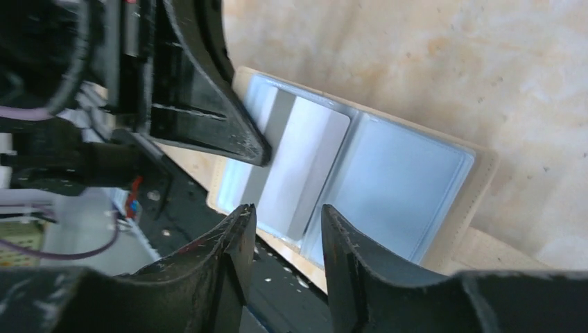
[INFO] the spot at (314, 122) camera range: 17.8 centimeters
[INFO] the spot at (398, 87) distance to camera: 22.4 centimeters
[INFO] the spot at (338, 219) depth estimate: 11.8 centimeters
